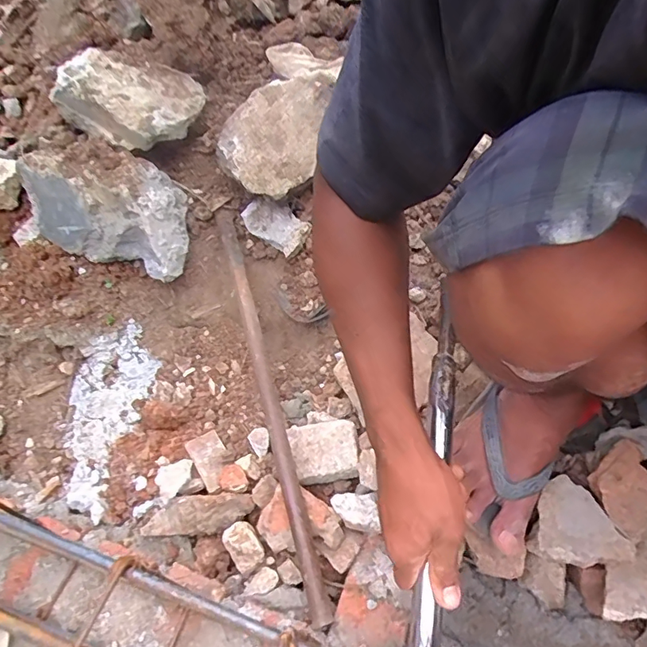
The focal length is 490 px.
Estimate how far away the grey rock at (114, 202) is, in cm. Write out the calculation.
Endpoints: (19, 173), (186, 222)
Real span ≈ 25.4 cm
Apparent span = sqrt((186 - 19)^2 + (222 - 173)^2) = 174 px
Distance from the camera = focal length * real span / apparent span = 490 * 25.4 / 174 = 71.5 cm
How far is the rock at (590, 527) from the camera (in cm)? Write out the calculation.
Endpoints: (537, 545), (635, 545)
Real span ≈ 10.0 cm
Apparent span = 635 - 537 = 98 px
Distance from the camera = focal length * real span / apparent span = 490 * 10.0 / 98 = 50.0 cm
